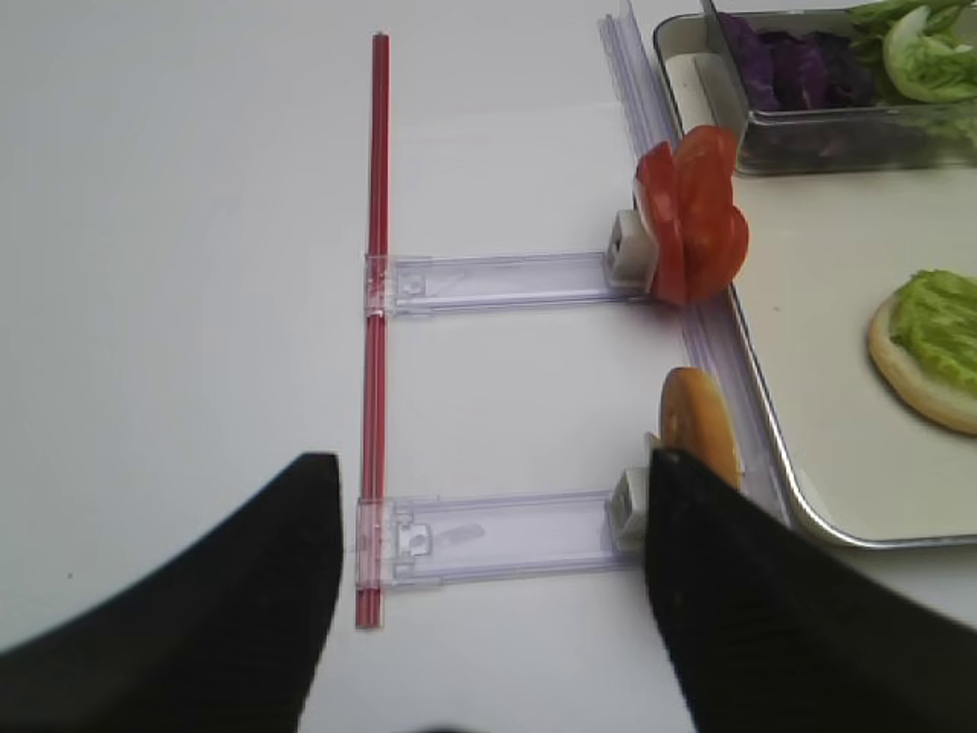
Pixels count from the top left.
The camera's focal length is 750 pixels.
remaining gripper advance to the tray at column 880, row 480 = 8 in
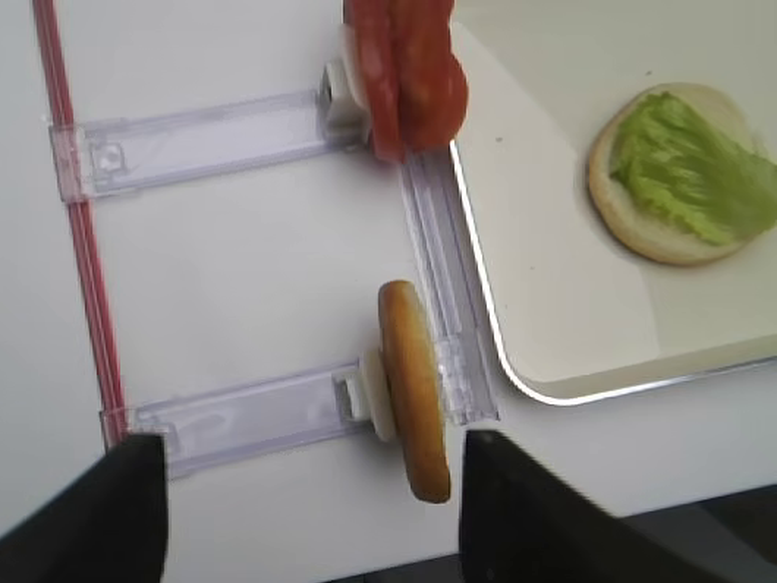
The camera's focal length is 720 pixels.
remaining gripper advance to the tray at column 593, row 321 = 9 in
